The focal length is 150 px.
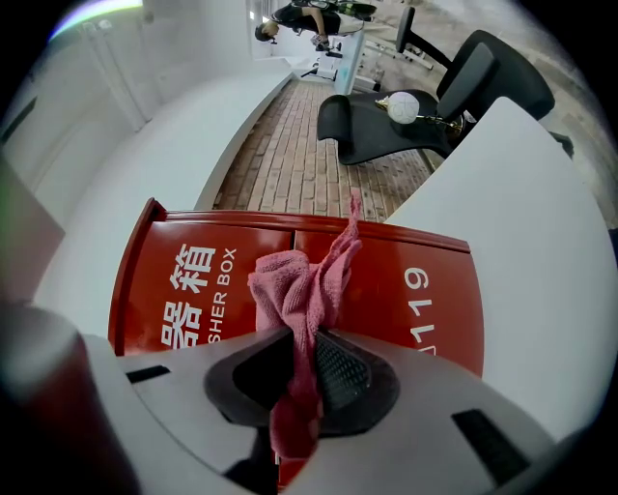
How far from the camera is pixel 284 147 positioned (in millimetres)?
757

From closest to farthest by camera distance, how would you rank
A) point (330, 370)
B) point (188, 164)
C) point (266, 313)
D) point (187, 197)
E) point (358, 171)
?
point (330, 370) → point (266, 313) → point (187, 197) → point (188, 164) → point (358, 171)

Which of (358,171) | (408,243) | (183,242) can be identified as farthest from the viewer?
(358,171)

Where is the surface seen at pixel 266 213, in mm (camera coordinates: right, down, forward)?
(-45, -43, 152)

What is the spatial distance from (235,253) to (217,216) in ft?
0.175

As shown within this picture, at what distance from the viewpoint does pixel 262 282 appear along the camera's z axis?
10.2 cm

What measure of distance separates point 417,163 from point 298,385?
4.818ft

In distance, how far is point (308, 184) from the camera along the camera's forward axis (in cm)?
66.0

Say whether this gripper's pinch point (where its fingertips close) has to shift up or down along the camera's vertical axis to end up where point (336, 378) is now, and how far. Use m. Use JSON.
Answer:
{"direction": "down", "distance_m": 0.022}

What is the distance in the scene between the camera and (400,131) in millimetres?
473

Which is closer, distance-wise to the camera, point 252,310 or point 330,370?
point 330,370

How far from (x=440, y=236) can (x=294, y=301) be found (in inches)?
8.56

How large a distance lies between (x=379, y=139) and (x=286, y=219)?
703mm

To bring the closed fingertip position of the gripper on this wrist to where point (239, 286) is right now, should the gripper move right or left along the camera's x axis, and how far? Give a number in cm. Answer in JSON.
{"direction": "left", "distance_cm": 5.2}

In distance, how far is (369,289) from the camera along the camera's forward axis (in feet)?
0.425

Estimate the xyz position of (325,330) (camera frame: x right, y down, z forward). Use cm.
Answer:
(1.3, 5.5, 9.6)

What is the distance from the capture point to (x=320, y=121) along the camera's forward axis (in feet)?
2.053

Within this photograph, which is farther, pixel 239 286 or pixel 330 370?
pixel 239 286

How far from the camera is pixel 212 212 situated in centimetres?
14.6

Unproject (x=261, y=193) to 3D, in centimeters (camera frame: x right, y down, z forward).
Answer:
(-20.9, -26.7, 62.1)

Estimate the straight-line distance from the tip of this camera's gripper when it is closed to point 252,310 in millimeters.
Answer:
40

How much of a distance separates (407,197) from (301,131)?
0.814m

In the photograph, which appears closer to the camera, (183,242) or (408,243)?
(183,242)

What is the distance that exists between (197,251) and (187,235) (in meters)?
0.026

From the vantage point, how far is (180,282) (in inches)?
4.43

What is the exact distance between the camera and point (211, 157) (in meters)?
0.514

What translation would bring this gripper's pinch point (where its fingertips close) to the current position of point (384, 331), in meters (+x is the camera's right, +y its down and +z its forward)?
(0.079, 0.019, 0.009)
